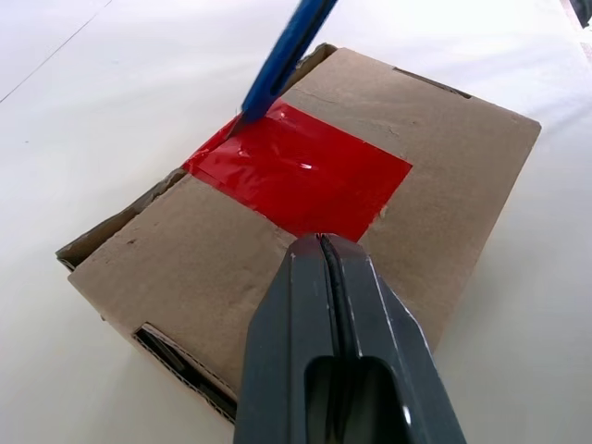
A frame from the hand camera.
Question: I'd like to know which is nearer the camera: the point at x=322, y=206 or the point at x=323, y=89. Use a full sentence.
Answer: Checking the point at x=322, y=206 against the point at x=323, y=89, the one with less depth is the point at x=322, y=206.

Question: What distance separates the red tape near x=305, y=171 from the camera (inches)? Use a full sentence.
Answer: The red tape near x=305, y=171 sits 4.7 inches from the camera.

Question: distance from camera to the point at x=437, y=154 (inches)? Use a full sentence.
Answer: The image puts the point at x=437, y=154 at a depth of 4.9 inches.

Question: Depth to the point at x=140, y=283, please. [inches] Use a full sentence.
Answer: The distance between the lens and the point at x=140, y=283 is 3.7 inches.

